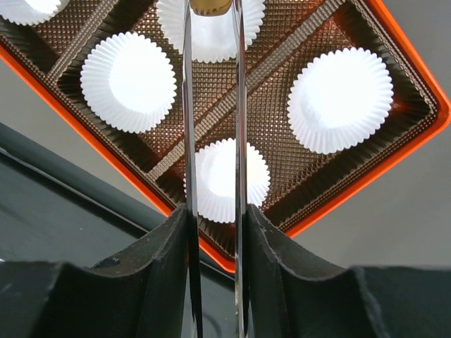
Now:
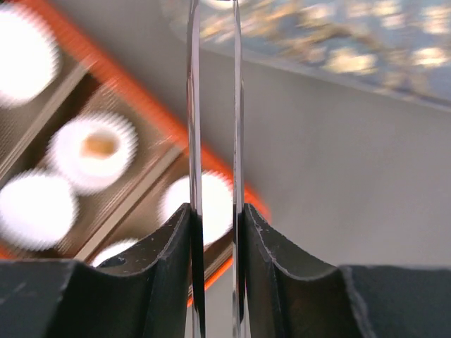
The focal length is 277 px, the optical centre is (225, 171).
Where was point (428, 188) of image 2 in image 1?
out of view
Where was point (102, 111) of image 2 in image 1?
out of view
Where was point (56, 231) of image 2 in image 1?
[149, 115]
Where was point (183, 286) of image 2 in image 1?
on the gripper
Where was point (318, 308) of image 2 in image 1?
on the gripper
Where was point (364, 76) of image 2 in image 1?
out of view
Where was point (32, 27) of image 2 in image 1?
out of view
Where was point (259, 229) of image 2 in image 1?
on the gripper
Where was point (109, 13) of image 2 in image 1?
out of view
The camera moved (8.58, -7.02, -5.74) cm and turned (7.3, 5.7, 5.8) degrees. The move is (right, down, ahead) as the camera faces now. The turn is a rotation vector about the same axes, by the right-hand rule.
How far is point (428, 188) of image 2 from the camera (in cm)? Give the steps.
Match in image 1: out of view, so can't triangulate
Depth ≈ 30.3 cm
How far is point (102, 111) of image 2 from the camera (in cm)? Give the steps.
Match in image 1: out of view, so can't triangulate
Depth ≈ 27.0 cm
